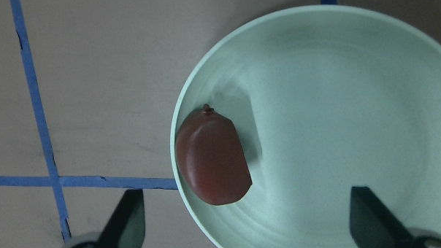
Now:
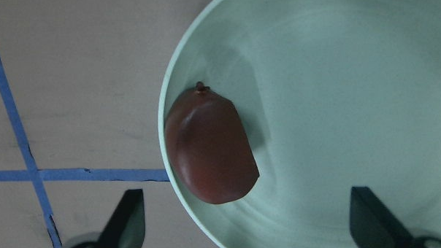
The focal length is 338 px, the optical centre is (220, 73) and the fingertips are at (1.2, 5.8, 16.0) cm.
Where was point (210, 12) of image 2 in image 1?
[218, 49]
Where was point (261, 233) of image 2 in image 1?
[252, 237]
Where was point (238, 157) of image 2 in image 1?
[235, 166]
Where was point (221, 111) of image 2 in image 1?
[223, 128]
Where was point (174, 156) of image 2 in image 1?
[183, 163]
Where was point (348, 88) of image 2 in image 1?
[326, 114]
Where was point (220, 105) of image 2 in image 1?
[222, 123]
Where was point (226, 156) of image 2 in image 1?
[225, 165]
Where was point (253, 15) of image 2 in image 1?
[251, 53]
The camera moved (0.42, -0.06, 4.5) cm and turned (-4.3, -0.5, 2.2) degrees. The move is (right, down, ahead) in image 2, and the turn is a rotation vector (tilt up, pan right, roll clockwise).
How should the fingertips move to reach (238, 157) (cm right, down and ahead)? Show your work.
In image 1: (235, 166)
Lens distortion: small
Corrected for the turn = (235, 166) rotated by (4.3, 0.5, -2.2) degrees = (241, 139)
Disparity in y = 139 - 157 = -18 px
Pixels from centre = 139 - 73 = 66 px
Depth = (focal length * move down - pixels from centre * move ahead) / disparity = (338 * (-0.06) - 66 * 4.5) / (-18) = (-20.28 - 297) / (-18) = -317.28 / (-18) = 17.6 cm
Right of the camera = (x - centre x) * depth / focal length = (238 - 220) * 17.6 / 338 = 0.9 cm
Down from the camera = (y - centre y) * depth / focal length = (157 - 73) * 17.6 / 338 = 4.4 cm
From the fingertips = (right, down, depth) - fingertips = (0.9, 4.4, 17.6) - (1.2, 5.8, 16.0) = (-0.3, -1.4, 1.6) cm
Between the fingers? no
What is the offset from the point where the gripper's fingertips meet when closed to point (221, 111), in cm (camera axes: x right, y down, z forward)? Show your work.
In image 1: (223, 128)
Lens distortion: small
Corrected for the turn = (223, 128) rotated by (4.3, 0.5, -2.2) degrees = (228, 102)
Disparity in y = 102 - 111 = -9 px, too small to triangulate
Depth by eye ~ 17.3 cm
Right of the camera = (x - centre x) * depth / focal length = (221 - 220) * 17.3 / 338 = 0.1 cm
Down from the camera = (y - centre y) * depth / focal length = (111 - 73) * 17.3 / 338 = 1.9 cm
From the fingertips = (right, down, depth) - fingertips = (0.1, 1.9, 17.3) - (1.2, 5.8, 16.0) = (-1.1, -3.9, 1.3) cm
Between the fingers? no
